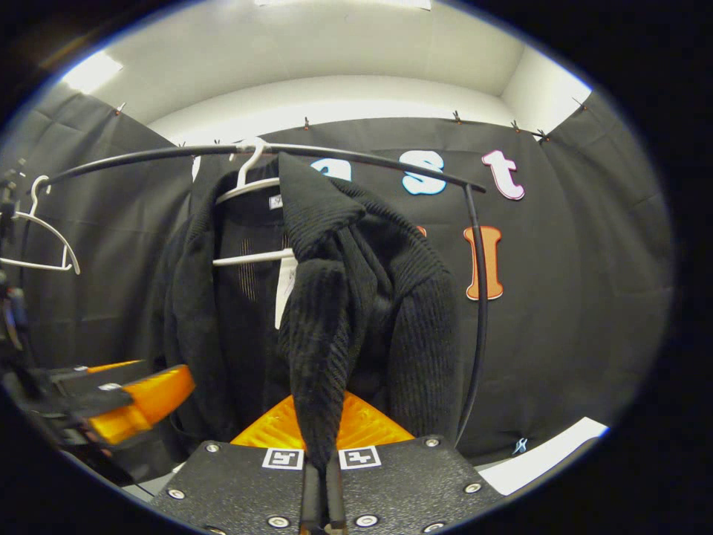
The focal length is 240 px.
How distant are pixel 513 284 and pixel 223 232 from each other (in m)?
0.988

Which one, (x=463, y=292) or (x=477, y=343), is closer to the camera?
(x=477, y=343)

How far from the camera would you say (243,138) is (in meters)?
1.060

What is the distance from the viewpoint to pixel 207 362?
0.206 meters

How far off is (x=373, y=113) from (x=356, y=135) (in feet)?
0.859

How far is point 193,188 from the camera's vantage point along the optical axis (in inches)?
38.20

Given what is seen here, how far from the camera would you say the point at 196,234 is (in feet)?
0.722

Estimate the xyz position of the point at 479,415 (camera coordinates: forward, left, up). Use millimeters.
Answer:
(786, -611, -747)

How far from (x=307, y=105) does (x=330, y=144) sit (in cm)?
49.2

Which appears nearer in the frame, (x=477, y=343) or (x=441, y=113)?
(x=477, y=343)

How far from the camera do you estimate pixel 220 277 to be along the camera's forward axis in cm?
23.8

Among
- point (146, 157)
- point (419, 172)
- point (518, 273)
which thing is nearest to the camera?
point (146, 157)

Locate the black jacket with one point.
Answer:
[321, 342]

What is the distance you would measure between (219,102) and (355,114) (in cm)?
115.1

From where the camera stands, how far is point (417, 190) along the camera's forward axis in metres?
0.903

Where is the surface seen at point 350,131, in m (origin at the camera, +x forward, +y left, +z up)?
(0.966, -0.001, 0.735)

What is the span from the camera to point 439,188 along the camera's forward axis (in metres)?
0.887

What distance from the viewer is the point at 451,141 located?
884 mm
